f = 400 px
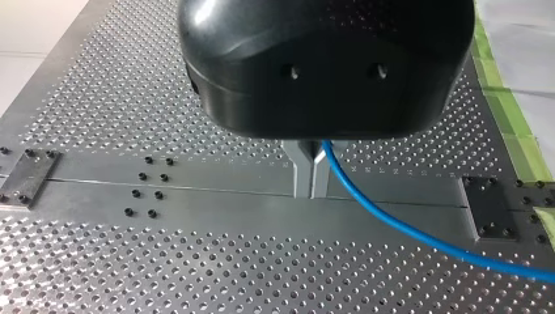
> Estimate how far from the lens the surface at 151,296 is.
roughly 44.6 centimetres
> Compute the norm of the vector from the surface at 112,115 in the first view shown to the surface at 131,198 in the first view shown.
roughly 17.5 centimetres
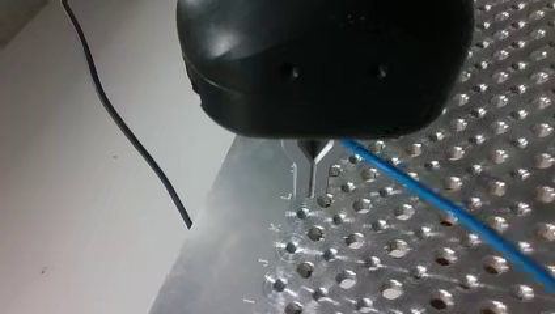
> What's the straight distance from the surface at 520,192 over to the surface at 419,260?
roughly 5.9 centimetres
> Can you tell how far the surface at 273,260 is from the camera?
roughly 20.1 centimetres
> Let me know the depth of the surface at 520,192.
roughly 18.9 centimetres
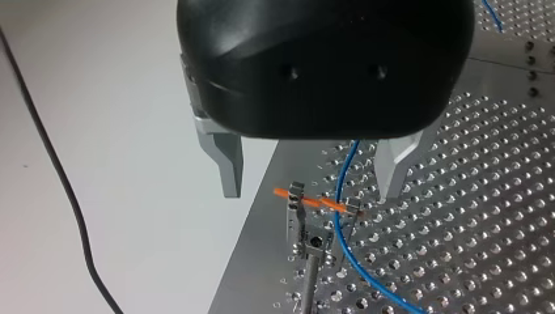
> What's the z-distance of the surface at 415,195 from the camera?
roughly 37.1 centimetres
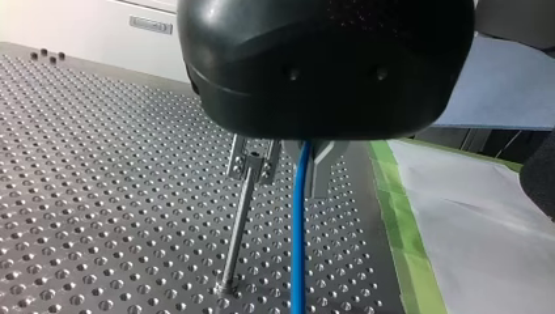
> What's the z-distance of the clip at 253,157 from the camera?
roughly 26.2 centimetres
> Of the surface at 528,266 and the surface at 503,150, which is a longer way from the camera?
the surface at 503,150
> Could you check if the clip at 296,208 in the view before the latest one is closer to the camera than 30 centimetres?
yep
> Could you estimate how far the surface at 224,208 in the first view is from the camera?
roughly 52.5 centimetres
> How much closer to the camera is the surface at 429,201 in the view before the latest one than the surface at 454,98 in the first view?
31.6 centimetres
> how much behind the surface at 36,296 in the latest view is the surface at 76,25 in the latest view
roughly 83.3 centimetres
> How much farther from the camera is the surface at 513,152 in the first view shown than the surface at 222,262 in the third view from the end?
39.5 centimetres
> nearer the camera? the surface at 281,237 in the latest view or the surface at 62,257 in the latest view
the surface at 62,257 in the latest view
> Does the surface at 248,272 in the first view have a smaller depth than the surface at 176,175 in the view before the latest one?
nope
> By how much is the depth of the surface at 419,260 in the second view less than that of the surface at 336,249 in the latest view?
21.1 centimetres
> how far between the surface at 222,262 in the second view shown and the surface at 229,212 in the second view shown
roughly 3.0 centimetres
